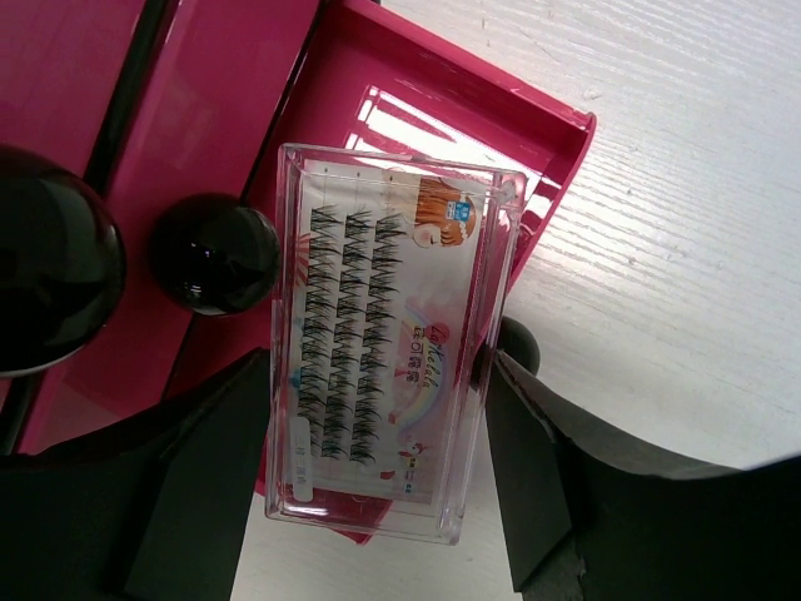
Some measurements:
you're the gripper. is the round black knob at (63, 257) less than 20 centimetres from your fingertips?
yes
